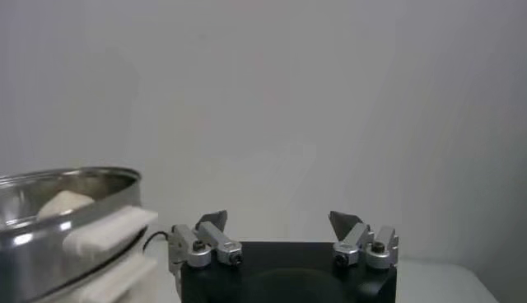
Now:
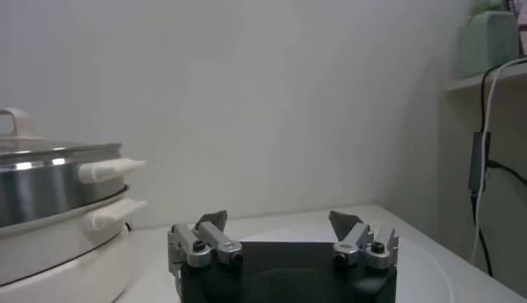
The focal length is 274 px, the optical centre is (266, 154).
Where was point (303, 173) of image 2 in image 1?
[369, 211]
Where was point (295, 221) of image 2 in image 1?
hidden
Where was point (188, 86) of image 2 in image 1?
[237, 91]
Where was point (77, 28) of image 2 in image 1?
[123, 21]
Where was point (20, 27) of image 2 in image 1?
[73, 21]
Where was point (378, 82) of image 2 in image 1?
[503, 99]
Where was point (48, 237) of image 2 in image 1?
out of view
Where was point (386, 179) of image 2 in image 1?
[491, 236]
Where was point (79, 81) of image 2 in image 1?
[125, 79]
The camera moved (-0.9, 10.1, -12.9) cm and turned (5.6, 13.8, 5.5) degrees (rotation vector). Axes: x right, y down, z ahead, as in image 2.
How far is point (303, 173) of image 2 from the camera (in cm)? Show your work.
Match in image 1: (369, 211)
Lens distortion: small
Without the rotation = (369, 211) rotated by (-5.6, -13.8, -5.5) degrees = (306, 229)
Disparity in y = 229 - 173 = 56 px
Pixels from centre = 229 - 154 = 75 px
Depth = (focal length * move down - pixels from centre * move ahead) / disparity = (274 * 10.1 - 75 * (-12.9)) / 56 = (2767.4 - (-967.5)) / 56 = 3734.9 / 56 = 66.7 cm
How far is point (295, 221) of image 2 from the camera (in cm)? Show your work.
Match in image 1: hidden, so can't triangulate
Depth: about 60.5 cm
